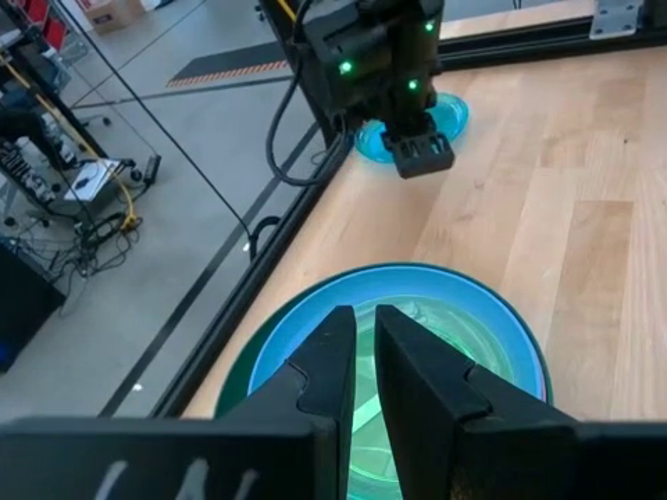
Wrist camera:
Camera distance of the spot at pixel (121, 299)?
2.20 metres

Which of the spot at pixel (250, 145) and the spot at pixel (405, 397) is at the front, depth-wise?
the spot at pixel (405, 397)

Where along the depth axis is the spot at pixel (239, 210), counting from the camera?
2.35 metres

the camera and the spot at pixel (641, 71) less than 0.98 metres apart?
yes

